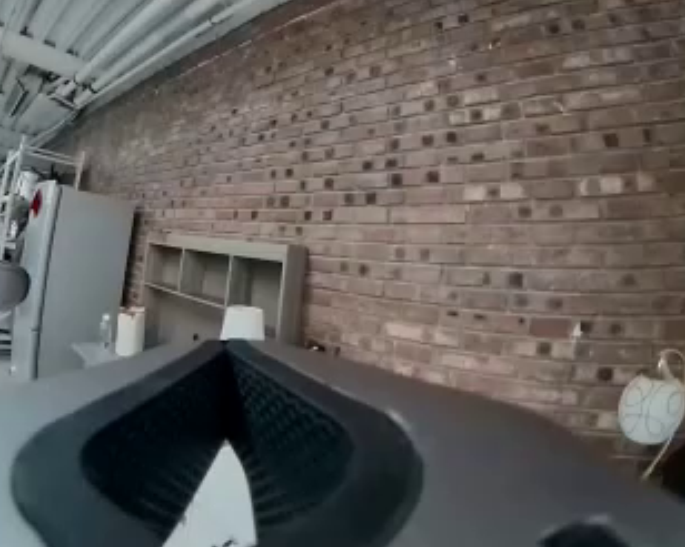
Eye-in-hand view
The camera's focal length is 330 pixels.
| point (x=267, y=210) depth (from camera) (m) | 1.35 |
| front-most of point (x=312, y=56), point (x=441, y=27) | point (x=441, y=27) |
| point (x=401, y=299) depth estimate (m) | 1.10 |
